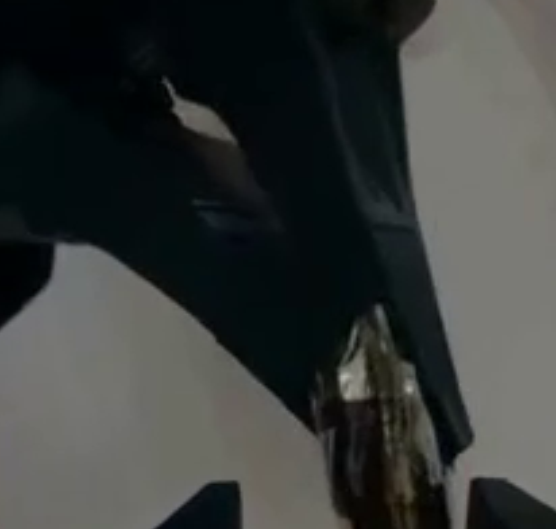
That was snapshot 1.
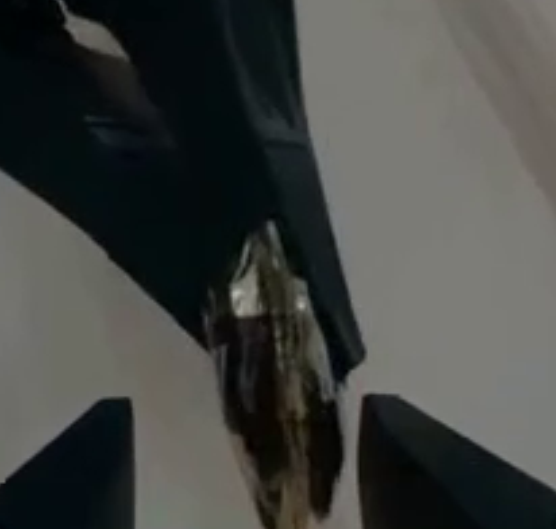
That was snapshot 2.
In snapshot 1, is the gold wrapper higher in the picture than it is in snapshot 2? no
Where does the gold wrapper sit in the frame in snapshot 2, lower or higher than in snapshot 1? higher
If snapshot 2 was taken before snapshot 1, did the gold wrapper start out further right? no
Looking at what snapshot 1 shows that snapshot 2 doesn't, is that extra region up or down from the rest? up
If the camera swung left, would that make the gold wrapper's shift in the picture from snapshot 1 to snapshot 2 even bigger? no
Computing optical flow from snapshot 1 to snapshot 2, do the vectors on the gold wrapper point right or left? left
